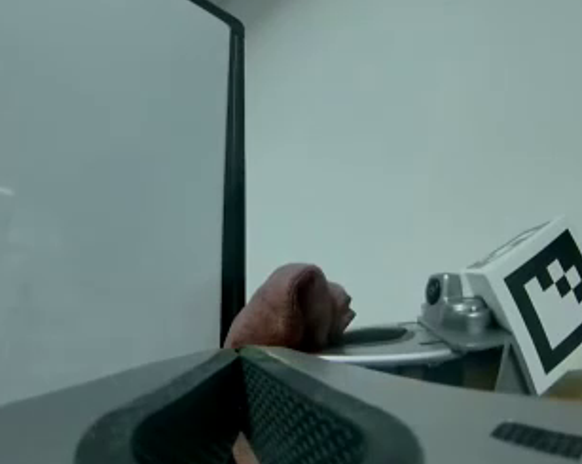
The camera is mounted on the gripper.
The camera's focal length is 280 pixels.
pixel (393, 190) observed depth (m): 0.695
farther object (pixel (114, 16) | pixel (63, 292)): pixel (114, 16)
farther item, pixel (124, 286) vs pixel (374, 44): pixel (374, 44)
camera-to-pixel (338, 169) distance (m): 0.805
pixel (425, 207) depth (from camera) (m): 0.639
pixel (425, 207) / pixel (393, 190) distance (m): 0.091
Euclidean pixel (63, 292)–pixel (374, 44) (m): 1.025
